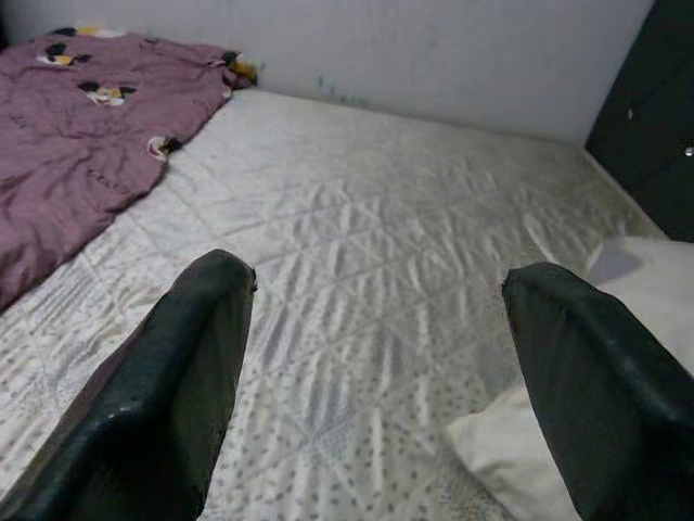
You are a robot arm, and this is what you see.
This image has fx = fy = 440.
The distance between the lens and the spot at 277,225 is 783mm.
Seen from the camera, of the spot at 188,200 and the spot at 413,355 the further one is the spot at 188,200.
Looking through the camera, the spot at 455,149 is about 1188mm away.
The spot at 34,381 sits 479mm from the camera.
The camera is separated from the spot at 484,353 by 612mm.
